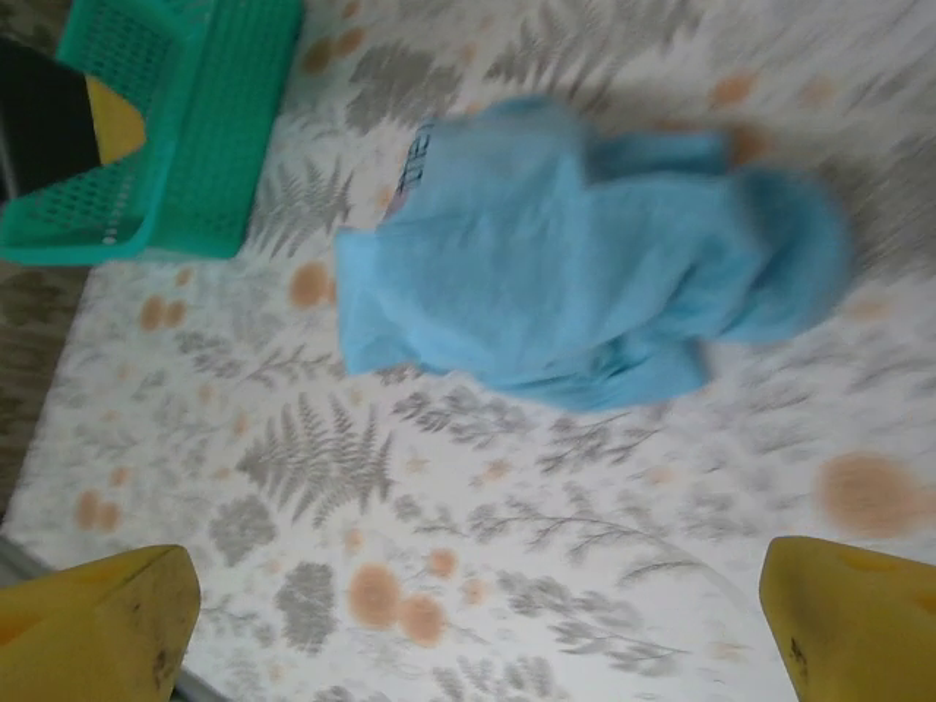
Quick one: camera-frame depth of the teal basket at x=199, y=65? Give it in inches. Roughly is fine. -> about 18 in
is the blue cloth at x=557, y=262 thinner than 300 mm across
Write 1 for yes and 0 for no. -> 1
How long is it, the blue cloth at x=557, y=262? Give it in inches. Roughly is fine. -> about 9 in
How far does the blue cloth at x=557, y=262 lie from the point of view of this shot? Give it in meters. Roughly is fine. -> about 0.28 m
